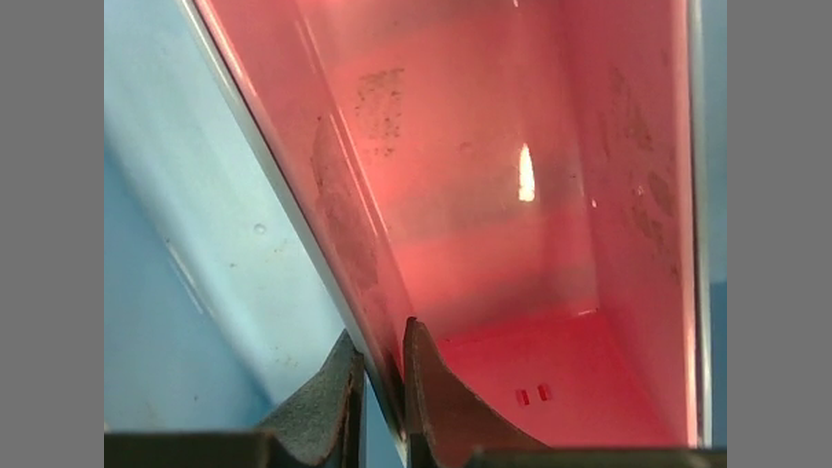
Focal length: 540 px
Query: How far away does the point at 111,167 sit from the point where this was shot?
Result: About 176 mm.
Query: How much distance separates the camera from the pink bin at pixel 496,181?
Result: About 180 mm.
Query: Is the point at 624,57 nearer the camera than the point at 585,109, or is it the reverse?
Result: The point at 624,57.
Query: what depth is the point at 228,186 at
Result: About 183 mm.
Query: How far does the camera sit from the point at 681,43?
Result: About 100 mm.
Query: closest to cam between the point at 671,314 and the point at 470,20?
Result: The point at 671,314.
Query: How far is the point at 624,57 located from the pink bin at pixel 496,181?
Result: About 64 mm.
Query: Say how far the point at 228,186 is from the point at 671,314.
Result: About 141 mm.
